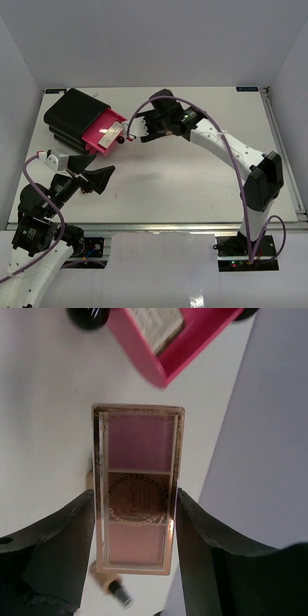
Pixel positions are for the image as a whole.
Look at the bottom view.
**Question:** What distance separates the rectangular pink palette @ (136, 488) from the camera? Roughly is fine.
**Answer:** 0.13 m

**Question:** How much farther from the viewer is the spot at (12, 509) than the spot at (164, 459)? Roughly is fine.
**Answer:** 0.18 m

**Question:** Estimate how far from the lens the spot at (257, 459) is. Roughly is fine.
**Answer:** 0.50 m

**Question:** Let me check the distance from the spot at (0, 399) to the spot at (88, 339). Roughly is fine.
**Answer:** 0.13 m

